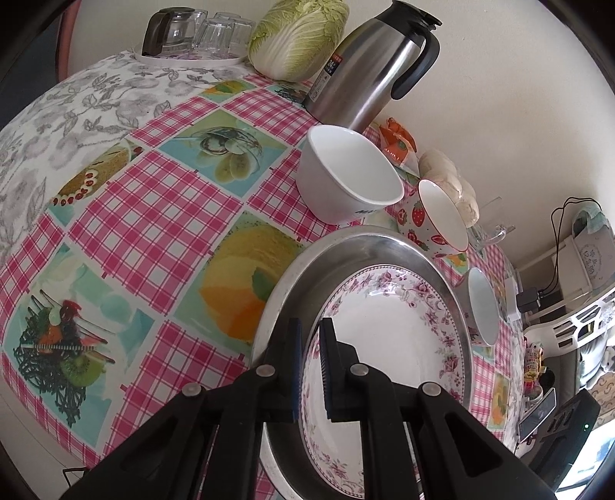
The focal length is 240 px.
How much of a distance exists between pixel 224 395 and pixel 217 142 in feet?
0.837

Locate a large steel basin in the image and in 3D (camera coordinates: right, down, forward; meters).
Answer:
[357, 250], at (0.035, -0.010, 0.163)

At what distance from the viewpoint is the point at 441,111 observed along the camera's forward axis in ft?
1.333

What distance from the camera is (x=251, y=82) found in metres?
0.322

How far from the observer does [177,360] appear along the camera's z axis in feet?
0.444

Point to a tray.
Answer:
(192, 62)

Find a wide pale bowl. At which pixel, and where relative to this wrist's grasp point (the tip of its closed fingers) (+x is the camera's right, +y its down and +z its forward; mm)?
(482, 312), offset (271, 39, 154)

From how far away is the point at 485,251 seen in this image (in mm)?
476

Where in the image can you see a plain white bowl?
(346, 180)

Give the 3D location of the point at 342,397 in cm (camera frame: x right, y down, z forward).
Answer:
(1.2, 4.6, 7.1)

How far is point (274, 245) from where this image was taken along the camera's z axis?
209 millimetres

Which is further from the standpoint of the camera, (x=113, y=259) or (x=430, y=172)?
(x=430, y=172)

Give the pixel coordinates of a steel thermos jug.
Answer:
[368, 65]

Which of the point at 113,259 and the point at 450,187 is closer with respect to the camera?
the point at 113,259

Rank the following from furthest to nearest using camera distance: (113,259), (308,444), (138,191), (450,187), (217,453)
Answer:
(450,187) > (138,191) > (113,259) > (308,444) > (217,453)

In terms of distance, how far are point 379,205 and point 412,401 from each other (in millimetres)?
171

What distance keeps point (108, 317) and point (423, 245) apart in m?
0.333

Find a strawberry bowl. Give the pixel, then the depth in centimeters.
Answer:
(438, 215), 31.5 centimeters

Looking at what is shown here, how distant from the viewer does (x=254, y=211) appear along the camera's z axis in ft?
0.705

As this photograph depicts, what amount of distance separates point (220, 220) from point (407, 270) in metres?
0.165

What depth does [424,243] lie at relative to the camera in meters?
0.270

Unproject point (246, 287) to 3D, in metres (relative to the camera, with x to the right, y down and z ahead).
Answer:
(-0.047, 0.018, 0.182)

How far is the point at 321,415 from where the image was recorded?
5.06 inches
